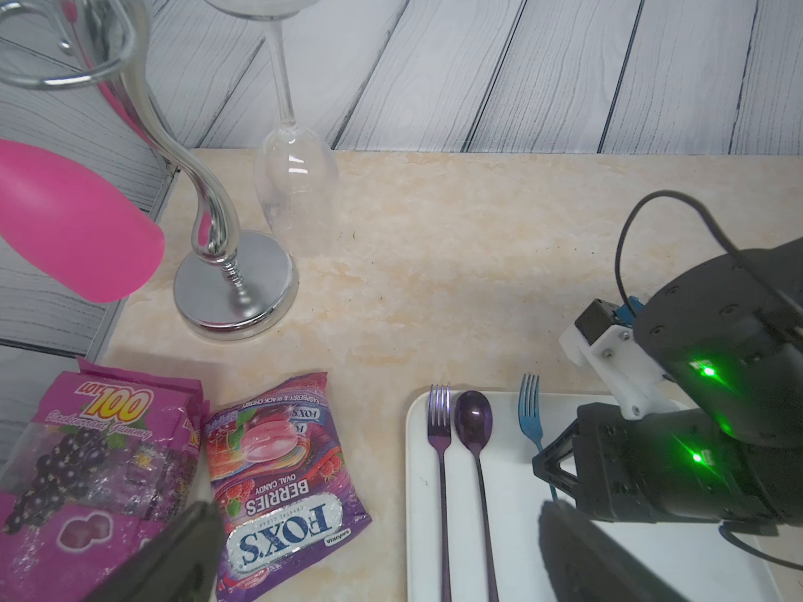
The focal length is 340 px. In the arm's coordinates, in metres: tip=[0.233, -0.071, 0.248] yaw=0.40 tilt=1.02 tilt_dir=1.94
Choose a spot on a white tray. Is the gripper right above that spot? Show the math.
White tray: at (710, 571)
Spot straight below the gripper: (358, 529)
Offset right in the image ≈ 0.300 m
Offset up in the image ≈ -0.031 m
Image right, in the arm's axes = (cos(yaw), sin(yaw)) = (cos(0.40), sin(0.40)) = (0.921, 0.389)
Image up, in the arm's axes = (-sin(yaw), cos(yaw)) = (-0.389, 0.921)
Move = offset right · image right + offset up · image up = 0.300 · (0.921, 0.389) + (-0.031) · (-0.389, 0.921) = (0.288, 0.088) m
Goal = tip + move = (0.233, -0.071) + (0.288, 0.088) = (0.521, 0.017) m
Length of the move = √(0.288² + 0.088²) = 0.301 m
Lined up (within 0.02 m)? 0.301 ≥ 0.02, so no
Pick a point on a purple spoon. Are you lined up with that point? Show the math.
Purple spoon: at (473, 408)
Spot straight below the gripper: (358, 529)
Offset right in the image ≈ 0.113 m
Offset up in the image ≈ 0.095 m
Image right, in the arm's axes = (cos(yaw), sin(yaw)) = (cos(0.40), sin(0.40)) = (0.921, 0.389)
Image up, in the arm's axes = (-sin(yaw), cos(yaw)) = (-0.389, 0.921)
Move = offset right · image right + offset up · image up = 0.113 · (0.921, 0.389) + 0.095 · (-0.389, 0.921) = (0.067, 0.131) m
Goal = tip + move = (0.233, -0.071) + (0.067, 0.131) = (0.300, 0.060) m
Length of the move = √(0.067² + 0.131²) = 0.147 m
Lined up (within 0.02 m)? 0.147 ≥ 0.02, so no
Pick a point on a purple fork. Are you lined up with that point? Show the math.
Purple fork: at (439, 404)
Spot straight below the gripper: (358, 529)
Offset right in the image ≈ 0.081 m
Offset up in the image ≈ 0.100 m
Image right, in the arm's axes = (cos(yaw), sin(yaw)) = (cos(0.40), sin(0.40)) = (0.921, 0.389)
Image up, in the arm's axes = (-sin(yaw), cos(yaw)) = (-0.389, 0.921)
Move = offset right · image right + offset up · image up = 0.081 · (0.921, 0.389) + 0.100 · (-0.389, 0.921) = (0.036, 0.124) m
Goal = tip + move = (0.233, -0.071) + (0.036, 0.124) = (0.269, 0.053) m
Length of the move = √(0.036² + 0.124²) = 0.129 m
Lined up (within 0.02 m)? 0.129 ≥ 0.02, so no
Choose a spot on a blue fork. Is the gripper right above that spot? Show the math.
Blue fork: at (530, 423)
Spot straight below the gripper: (358, 529)
Offset right in the image ≈ 0.170 m
Offset up in the image ≈ 0.083 m
Image right, in the arm's axes = (cos(yaw), sin(yaw)) = (cos(0.40), sin(0.40)) = (0.921, 0.389)
Image up, in the arm's axes = (-sin(yaw), cos(yaw)) = (-0.389, 0.921)
Move = offset right · image right + offset up · image up = 0.170 · (0.921, 0.389) + 0.083 · (-0.389, 0.921) = (0.124, 0.143) m
Goal = tip + move = (0.233, -0.071) + (0.124, 0.143) = (0.357, 0.072) m
Length of the move = √(0.124² + 0.143²) = 0.189 m
Lined up (within 0.02 m)? 0.189 ≥ 0.02, so no
